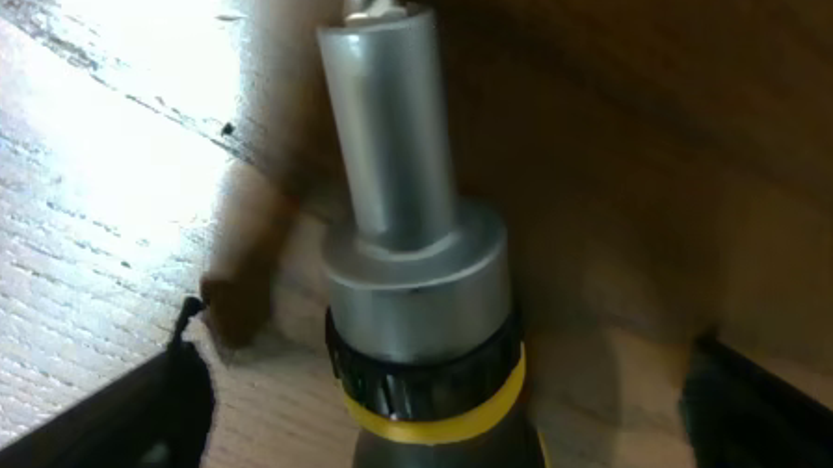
Compute the displacement from the fingertips to the stubby yellow-and-black screwdriver in the end-effector frame. Give it in cm. Use a full sentence. Seen from the gripper's frame, the fingertips reach the stubby yellow-and-black screwdriver by moving 0.2 cm left, 2.8 cm up and 1.9 cm back.
